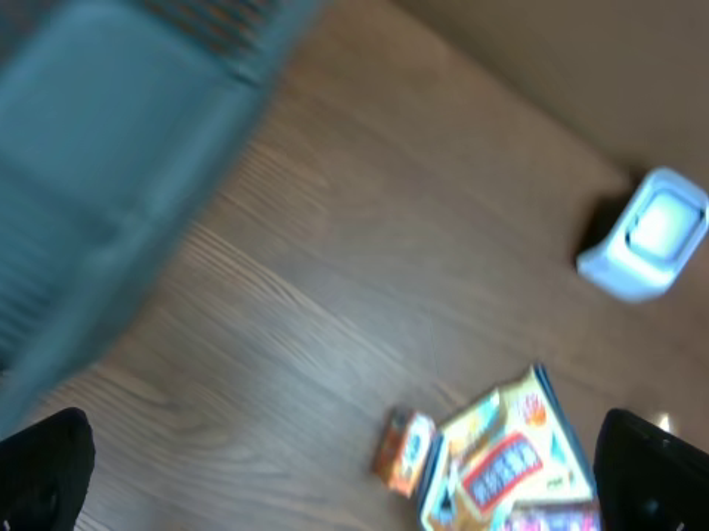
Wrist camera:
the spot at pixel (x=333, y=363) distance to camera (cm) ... 50.7
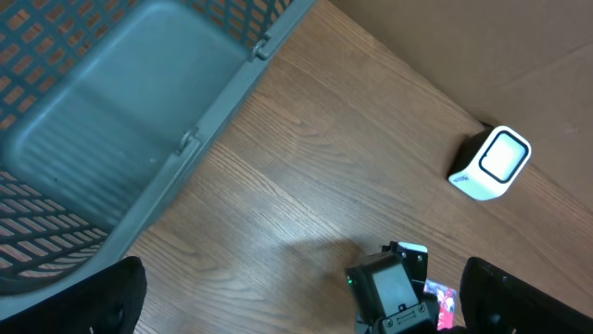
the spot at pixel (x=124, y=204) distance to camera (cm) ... 45.0
